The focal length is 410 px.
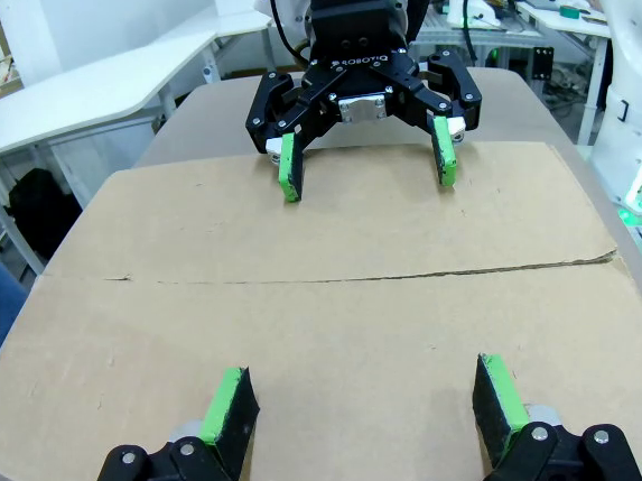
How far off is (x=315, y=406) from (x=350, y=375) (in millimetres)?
19

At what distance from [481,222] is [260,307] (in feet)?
0.41

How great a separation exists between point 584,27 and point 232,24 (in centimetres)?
142.0

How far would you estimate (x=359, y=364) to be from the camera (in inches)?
6.19

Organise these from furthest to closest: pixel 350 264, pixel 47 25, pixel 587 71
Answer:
pixel 587 71 → pixel 47 25 → pixel 350 264

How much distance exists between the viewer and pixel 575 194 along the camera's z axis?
0.21 metres

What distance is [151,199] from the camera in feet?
0.87

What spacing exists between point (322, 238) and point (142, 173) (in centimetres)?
17.0

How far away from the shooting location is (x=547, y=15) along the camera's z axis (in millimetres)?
1360

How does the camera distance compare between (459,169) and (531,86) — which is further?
(531,86)

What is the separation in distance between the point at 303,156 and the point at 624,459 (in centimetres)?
23.3

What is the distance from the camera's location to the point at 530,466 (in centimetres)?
7.2

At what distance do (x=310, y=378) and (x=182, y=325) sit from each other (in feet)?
0.23

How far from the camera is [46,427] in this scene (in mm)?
140

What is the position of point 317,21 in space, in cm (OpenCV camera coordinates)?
(-0.3, -14.2, 23.9)

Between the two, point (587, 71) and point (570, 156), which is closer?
point (570, 156)

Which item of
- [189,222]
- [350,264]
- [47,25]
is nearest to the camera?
[350,264]

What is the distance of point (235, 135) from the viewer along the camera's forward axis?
537mm

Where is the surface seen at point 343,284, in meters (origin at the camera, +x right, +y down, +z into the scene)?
(0.010, 0.020, 0.190)

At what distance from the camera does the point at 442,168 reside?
22.8 centimetres

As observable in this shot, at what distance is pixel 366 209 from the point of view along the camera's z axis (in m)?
0.23

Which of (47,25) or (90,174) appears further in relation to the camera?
(90,174)

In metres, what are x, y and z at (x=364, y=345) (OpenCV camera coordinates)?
(0.018, 0.043, 0.163)
